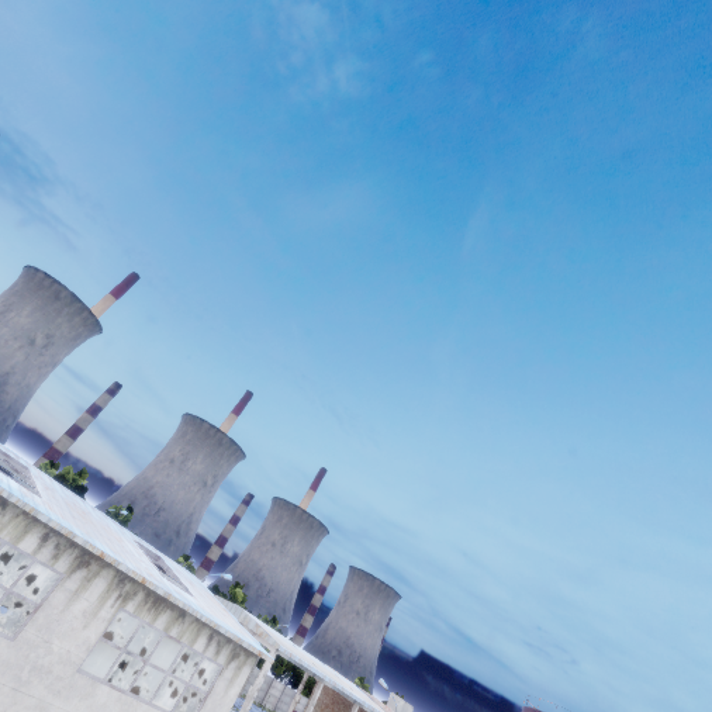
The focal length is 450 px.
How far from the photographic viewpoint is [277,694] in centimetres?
7043

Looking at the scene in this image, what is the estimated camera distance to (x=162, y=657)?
2254 cm

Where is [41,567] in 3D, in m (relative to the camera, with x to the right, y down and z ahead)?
(-19.75, 13.10, 27.41)

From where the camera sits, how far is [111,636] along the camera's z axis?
1006 inches

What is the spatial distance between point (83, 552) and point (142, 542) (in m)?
9.20

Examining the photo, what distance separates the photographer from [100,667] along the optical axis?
24.3m

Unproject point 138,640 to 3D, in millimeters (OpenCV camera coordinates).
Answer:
(-11741, 15057, 24078)

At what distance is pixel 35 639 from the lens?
14067 millimetres

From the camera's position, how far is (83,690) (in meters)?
15.1

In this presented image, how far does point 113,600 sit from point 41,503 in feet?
13.9

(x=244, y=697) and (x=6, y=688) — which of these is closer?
(x=6, y=688)

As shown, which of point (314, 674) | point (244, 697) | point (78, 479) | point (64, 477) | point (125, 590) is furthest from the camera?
point (244, 697)

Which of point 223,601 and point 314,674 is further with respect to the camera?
point 223,601

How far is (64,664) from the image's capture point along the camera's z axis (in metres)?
14.6

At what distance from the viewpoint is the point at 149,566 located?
18.9m

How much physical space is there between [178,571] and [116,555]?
7899 mm

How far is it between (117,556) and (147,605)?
223 centimetres

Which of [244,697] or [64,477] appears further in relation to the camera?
[244,697]

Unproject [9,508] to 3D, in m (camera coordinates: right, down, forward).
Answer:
(-10.91, 4.74, 13.56)

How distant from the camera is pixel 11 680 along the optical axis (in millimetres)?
13611

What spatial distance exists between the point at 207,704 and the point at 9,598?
16773mm

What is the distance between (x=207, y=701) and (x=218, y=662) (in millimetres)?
1346

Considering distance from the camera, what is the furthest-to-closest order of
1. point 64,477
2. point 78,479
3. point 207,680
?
point 78,479, point 64,477, point 207,680
